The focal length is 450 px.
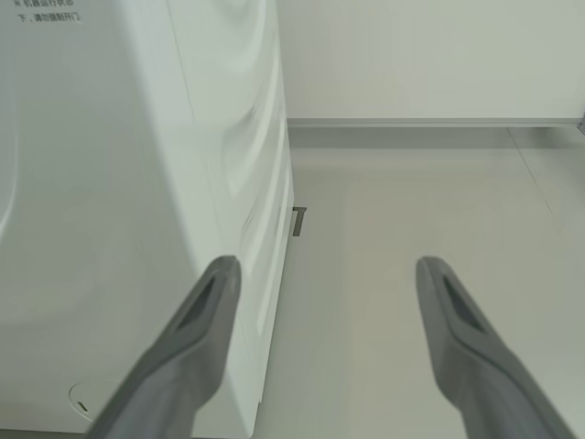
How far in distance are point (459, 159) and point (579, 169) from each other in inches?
7.58

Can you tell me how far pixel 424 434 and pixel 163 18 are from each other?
369 mm

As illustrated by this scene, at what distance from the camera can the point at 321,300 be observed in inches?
21.04

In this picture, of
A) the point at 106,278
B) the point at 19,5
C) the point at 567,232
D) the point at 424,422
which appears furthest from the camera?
the point at 567,232

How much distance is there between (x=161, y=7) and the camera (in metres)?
0.21

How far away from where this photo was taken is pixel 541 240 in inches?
23.46

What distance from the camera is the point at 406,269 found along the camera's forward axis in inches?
22.48

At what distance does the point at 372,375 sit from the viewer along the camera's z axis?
0.44m

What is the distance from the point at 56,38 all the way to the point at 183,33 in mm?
69

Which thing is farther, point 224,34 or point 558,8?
point 558,8

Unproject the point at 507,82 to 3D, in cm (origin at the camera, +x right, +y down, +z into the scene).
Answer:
(33.7, -21.4, 72.0)

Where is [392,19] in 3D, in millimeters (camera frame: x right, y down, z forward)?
(145, -289, 685)

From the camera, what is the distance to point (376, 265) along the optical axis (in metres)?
0.58

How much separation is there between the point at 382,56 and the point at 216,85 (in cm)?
48.3

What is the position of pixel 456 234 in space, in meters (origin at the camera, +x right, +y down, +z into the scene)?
(0.227, 0.021, 0.621)

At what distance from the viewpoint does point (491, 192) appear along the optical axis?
27.70 inches

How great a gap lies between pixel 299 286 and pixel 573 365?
30.8 cm

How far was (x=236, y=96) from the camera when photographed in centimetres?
35.4

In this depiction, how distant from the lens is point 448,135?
881 mm

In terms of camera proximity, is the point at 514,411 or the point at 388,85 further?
the point at 388,85

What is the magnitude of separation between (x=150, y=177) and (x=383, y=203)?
0.52 m

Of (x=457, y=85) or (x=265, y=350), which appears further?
(x=457, y=85)

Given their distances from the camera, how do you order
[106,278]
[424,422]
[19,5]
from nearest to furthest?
1. [19,5]
2. [106,278]
3. [424,422]
